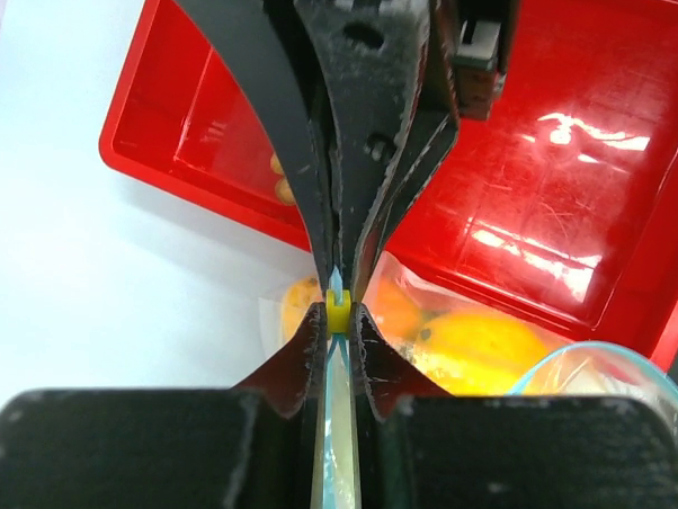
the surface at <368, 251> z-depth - 14.4 cm
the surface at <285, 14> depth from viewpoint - 8.1 cm
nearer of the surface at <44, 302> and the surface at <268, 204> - the surface at <268, 204>
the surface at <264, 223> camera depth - 32.1 cm
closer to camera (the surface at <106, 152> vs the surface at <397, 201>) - the surface at <397, 201>
